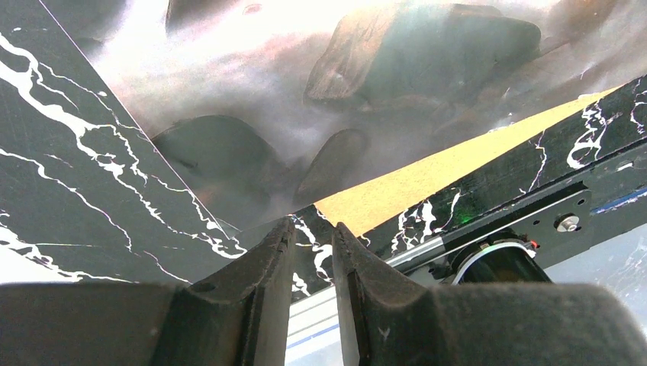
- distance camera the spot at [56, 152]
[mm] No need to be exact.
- 174mm.
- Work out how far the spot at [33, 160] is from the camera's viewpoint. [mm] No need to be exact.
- 175mm.
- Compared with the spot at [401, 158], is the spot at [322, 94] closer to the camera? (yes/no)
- Yes.
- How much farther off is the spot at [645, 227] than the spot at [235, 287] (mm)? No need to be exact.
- 263mm.
